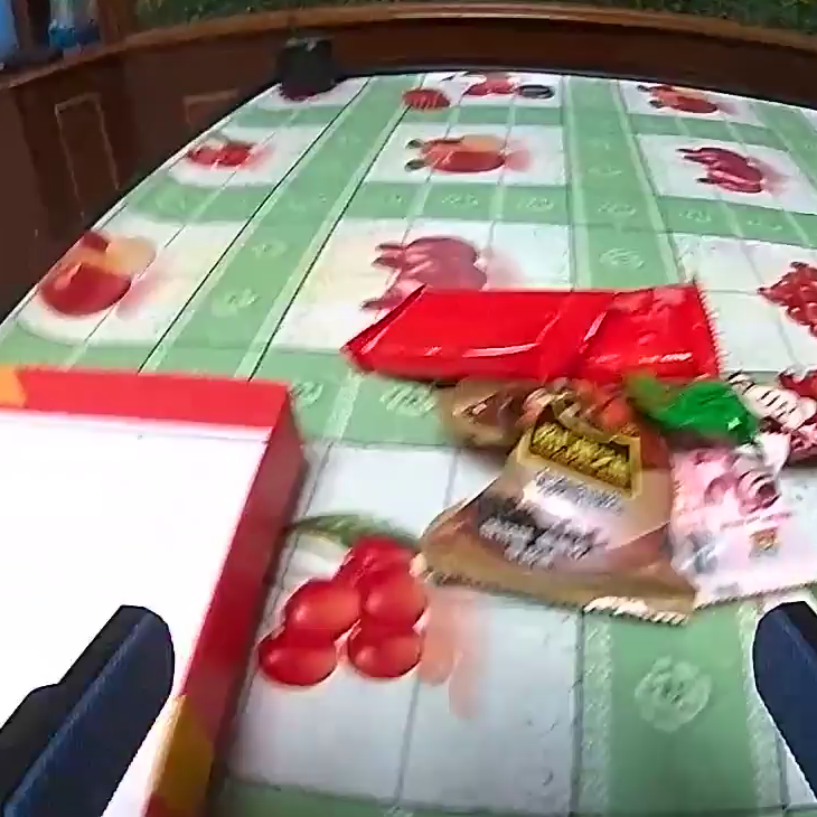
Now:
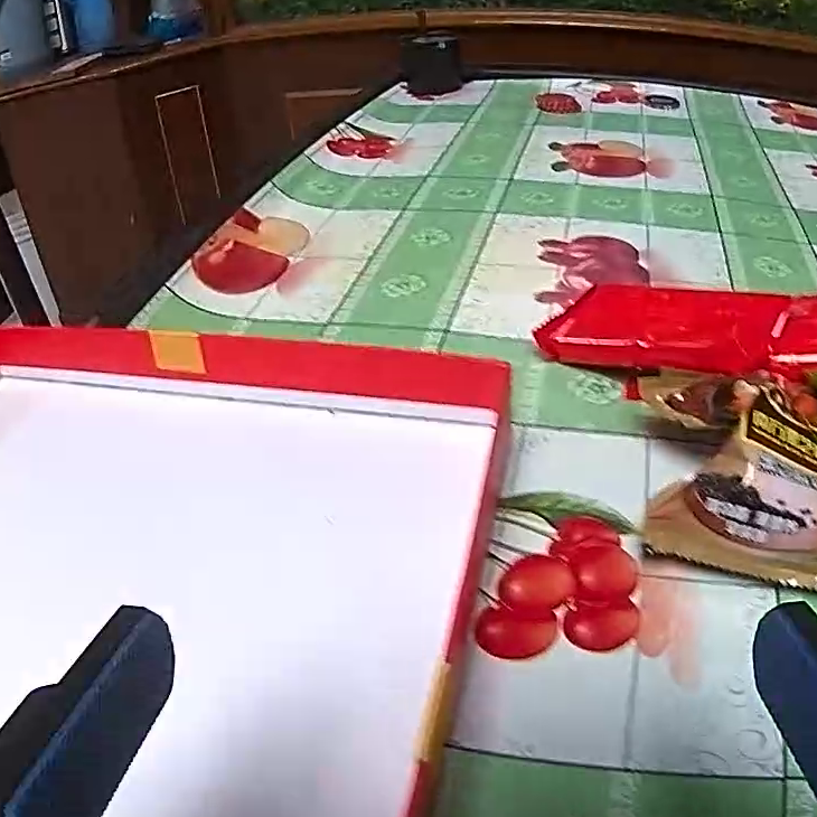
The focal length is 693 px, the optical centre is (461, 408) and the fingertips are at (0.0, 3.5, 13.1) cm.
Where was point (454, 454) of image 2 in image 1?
[225, 479]
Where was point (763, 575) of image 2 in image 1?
[560, 598]
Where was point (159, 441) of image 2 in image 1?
out of view
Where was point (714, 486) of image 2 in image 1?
[494, 507]
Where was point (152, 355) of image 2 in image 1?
out of view
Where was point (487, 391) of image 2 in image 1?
[272, 412]
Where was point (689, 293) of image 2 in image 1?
[512, 295]
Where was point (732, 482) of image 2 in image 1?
[511, 503]
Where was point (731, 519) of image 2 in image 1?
[512, 542]
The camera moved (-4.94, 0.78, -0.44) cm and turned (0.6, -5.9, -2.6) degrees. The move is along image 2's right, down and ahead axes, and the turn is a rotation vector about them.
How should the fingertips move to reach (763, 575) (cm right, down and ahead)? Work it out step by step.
Match in image 1: (560, 598)
Lens distortion: too large to triangulate
Estimated depth ≈ 20.2 cm
Right of the camera ≈ 9.7 cm
Down from the camera ≈ 5.4 cm
From the fingertips = (right, down, depth) - fingertips = (9.7, 5.4, 20.2) - (0.0, 3.5, 13.1) = (9.7, 1.9, 7.1) cm
Would closing now pinch that exact spot? no
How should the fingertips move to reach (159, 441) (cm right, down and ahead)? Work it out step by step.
Match in image 1: out of view, so can't triangulate
Estimated depth ≈ 25.4 cm
Right of the camera ≈ -11.9 cm
Down from the camera ≈ 1.3 cm
From the fingertips = (right, down, depth) - fingertips = (-11.9, 1.3, 25.4) - (0.0, 3.5, 13.1) = (-11.9, -2.2, 12.3) cm
Would closing now pinch that exact spot? no
